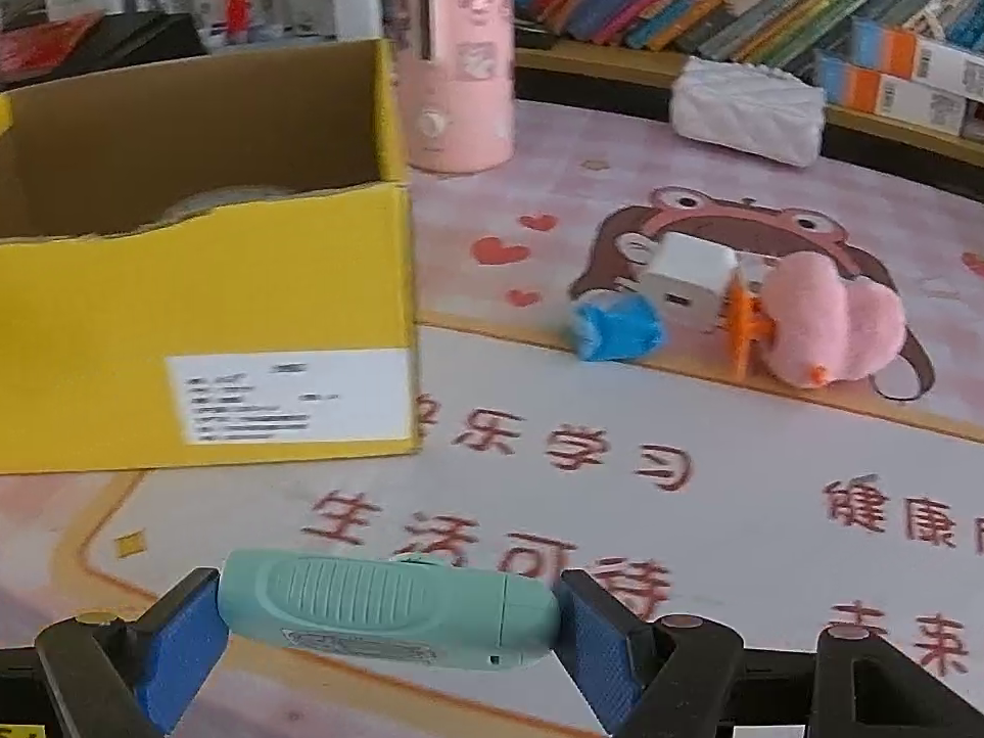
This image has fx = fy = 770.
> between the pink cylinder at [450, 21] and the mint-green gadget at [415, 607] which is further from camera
The pink cylinder
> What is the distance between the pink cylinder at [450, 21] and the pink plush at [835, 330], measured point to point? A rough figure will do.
About 30 cm
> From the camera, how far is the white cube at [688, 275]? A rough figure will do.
About 36 cm
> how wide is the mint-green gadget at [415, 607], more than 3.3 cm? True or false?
False
